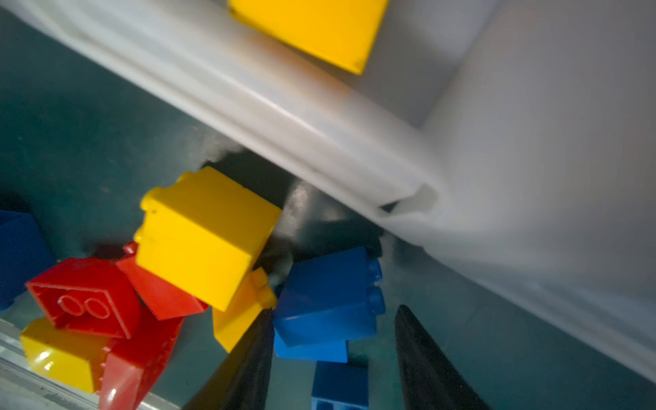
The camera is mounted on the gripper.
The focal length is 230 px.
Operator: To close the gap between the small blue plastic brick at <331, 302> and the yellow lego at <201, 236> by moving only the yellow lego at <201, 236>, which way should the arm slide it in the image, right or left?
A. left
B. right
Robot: B
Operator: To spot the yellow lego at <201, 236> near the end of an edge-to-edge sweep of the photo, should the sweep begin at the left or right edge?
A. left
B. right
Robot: B
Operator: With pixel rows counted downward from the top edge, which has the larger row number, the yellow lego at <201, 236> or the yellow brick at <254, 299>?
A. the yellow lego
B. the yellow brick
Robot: B
